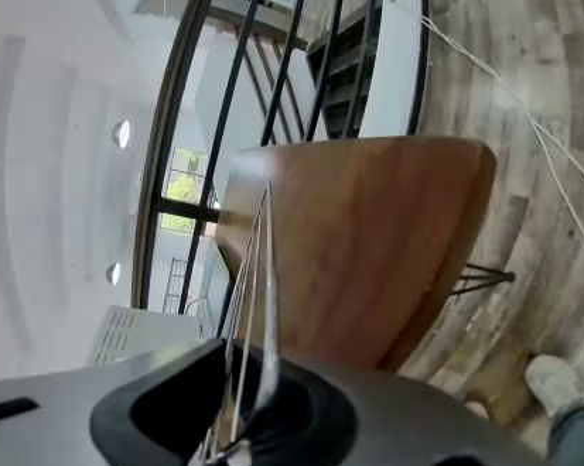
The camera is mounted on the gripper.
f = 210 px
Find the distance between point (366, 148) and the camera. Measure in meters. About 0.152 meters.
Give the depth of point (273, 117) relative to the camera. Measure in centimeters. Close to 74.9 centimeters.
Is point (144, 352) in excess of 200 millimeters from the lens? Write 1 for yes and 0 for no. 1
